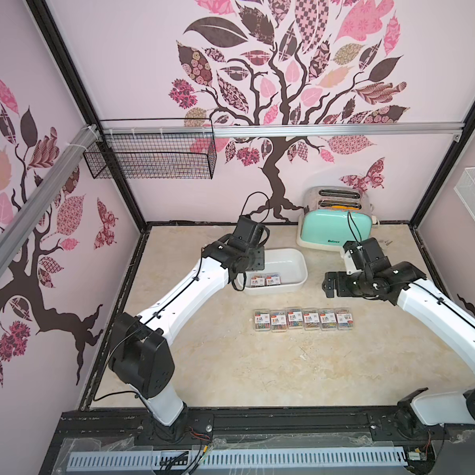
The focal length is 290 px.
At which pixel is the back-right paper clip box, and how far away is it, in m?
(312, 316), 0.933 m
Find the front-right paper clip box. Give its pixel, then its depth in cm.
(344, 321), 92.8 cm
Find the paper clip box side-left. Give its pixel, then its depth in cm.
(279, 318), 93.0 cm
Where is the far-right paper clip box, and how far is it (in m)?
(294, 316), 0.933 m
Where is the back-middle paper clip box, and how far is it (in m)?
(328, 316), 0.930 m
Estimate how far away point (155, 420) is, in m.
0.64
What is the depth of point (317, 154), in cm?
104.0
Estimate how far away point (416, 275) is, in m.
0.56
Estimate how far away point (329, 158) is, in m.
1.05
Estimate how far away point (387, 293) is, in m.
0.58
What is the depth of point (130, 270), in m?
1.15
